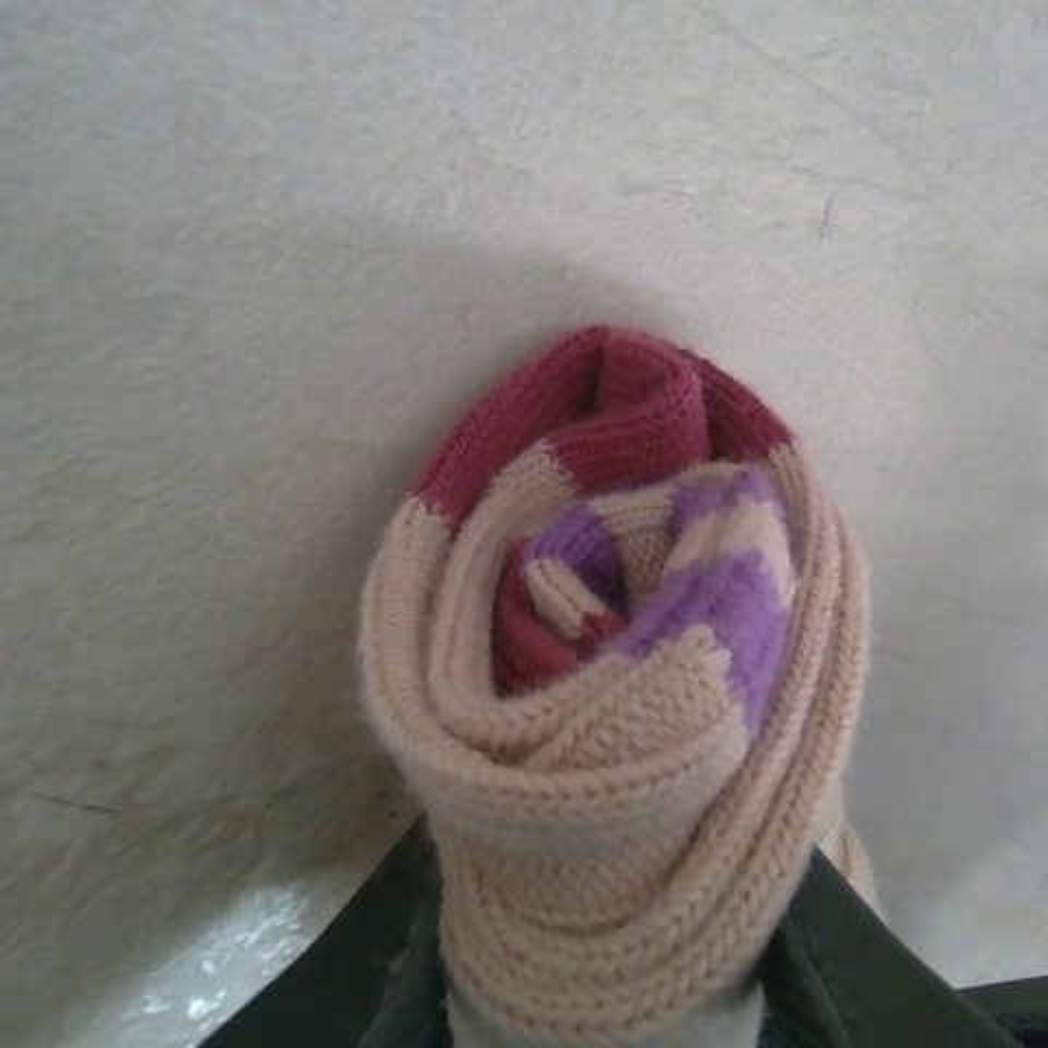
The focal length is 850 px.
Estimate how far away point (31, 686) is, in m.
0.075
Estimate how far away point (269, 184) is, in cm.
8.1
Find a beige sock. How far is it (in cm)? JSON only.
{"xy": [616, 656], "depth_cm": 7.0}
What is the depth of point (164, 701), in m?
0.083
